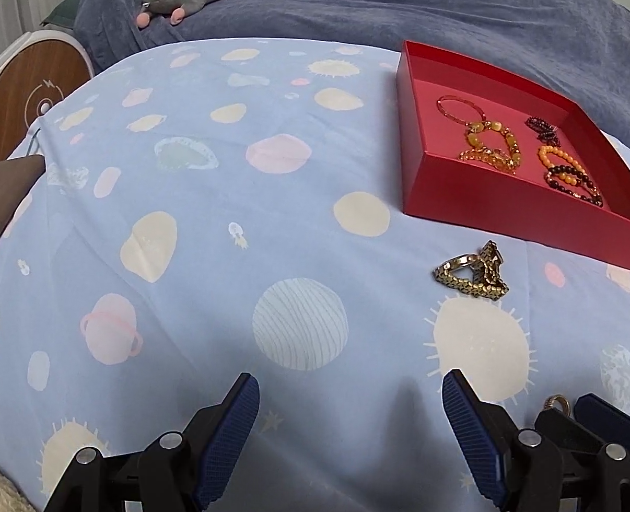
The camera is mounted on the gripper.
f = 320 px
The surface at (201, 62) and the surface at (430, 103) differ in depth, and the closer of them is the surface at (430, 103).
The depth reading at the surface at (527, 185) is 0.15 meters.
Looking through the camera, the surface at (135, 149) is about 0.23 meters away.
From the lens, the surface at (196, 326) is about 0.15 meters away.
